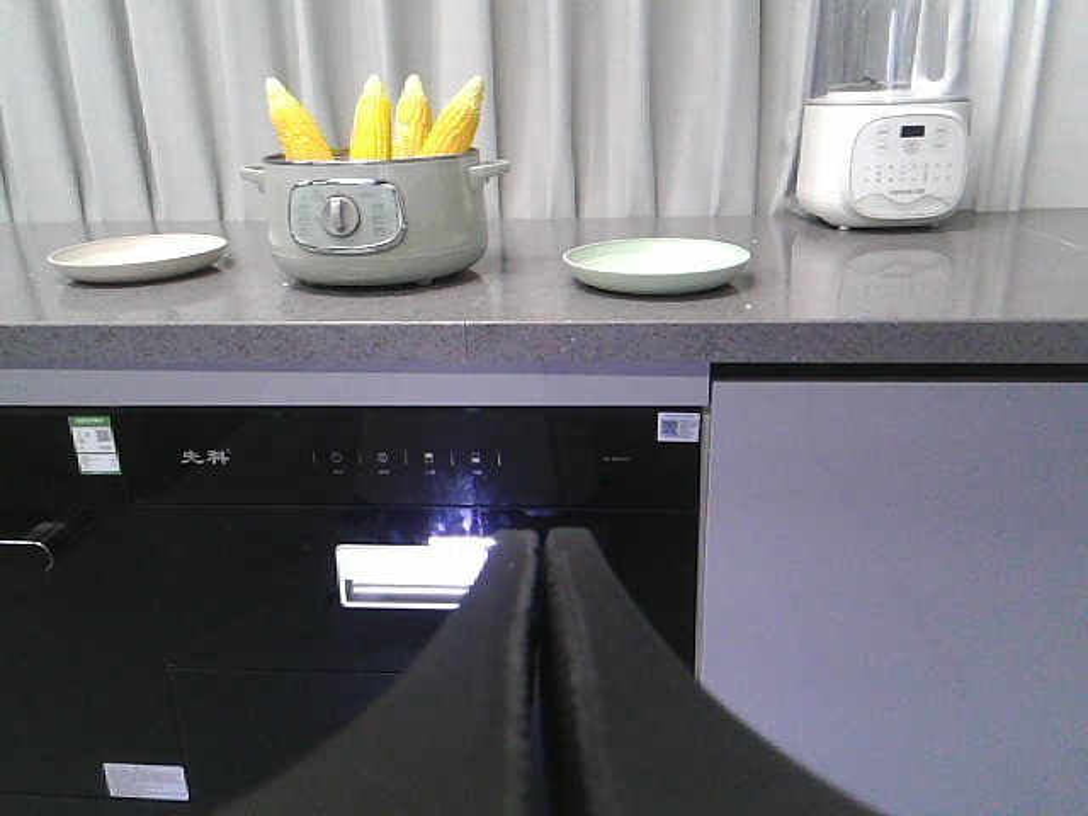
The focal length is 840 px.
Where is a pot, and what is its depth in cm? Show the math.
Location: (398, 220)
Opposite edges: (268, 221), (484, 216)
Span in the image = √((484 − 268)² + (221 − 216)²) = 216 px
Physical span ≈ 23.7 cm
Distance = focal length × physical span ÷ span in the image = 840 × 23.7 ÷ 216 = 92.2 cm
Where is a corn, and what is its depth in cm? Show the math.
Location: (451, 135)
Opposite edges: (442, 154), (482, 81)
Span in the image = √((482 − 442)² + (154 − 81)²) = 83 px
Physical span ≈ 9.4 cm
Distance = focal length × physical span ÷ span in the image = 840 × 9.4 ÷ 83 = 95.1 cm
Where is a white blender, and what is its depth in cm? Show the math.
Location: (886, 123)
Opposite edges: (804, 112), (967, 114)
Span in the image = √((967 − 804)² + (114 − 112)²) = 163 px
Physical span ≈ 21.3 cm
Distance = focal length × physical span ÷ span in the image = 840 × 21.3 ÷ 163 = 109.8 cm
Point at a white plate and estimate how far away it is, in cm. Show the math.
Location: (677, 271)
Opposite edges: (570, 266), (743, 266)
Span in the image = 743 − 570 = 173 px
Physical span ≈ 18.8 cm
Distance = focal length × physical span ÷ span in the image = 840 × 18.8 ÷ 173 = 91.3 cm
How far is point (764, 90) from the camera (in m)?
1.365
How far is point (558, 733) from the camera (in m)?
0.084
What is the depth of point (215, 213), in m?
1.433
